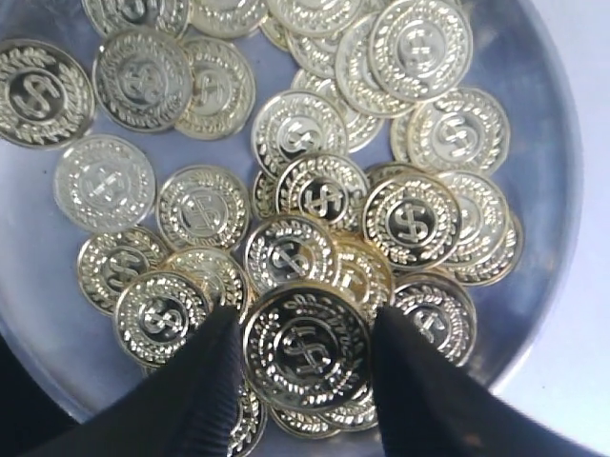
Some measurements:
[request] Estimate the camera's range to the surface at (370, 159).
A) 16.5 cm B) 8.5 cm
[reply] A
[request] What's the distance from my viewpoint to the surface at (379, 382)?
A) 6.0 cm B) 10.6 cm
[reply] B
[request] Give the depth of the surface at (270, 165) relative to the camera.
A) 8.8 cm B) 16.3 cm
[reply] B
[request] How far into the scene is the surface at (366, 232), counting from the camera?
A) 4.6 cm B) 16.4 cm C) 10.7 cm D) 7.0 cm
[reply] B
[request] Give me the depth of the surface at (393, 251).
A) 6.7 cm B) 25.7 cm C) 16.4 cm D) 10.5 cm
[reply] C
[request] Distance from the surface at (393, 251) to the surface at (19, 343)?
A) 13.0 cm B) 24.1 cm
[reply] A
